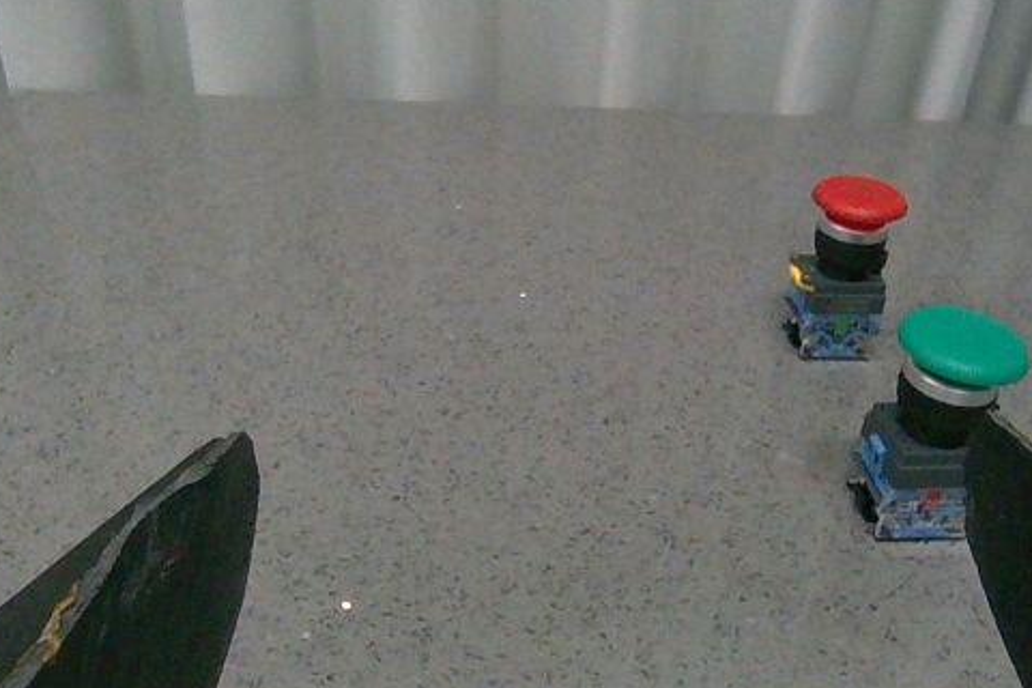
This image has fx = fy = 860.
In this photo, of the red-capped button at <858, 205> and the green-capped button at <964, 347>, the one closer to the camera is the green-capped button.
Measured across, the red-capped button at <858, 205> comes to 1.4 inches.
The segment joining the red-capped button at <858, 205> and the green-capped button at <964, 347> has a length of 4.1 inches.
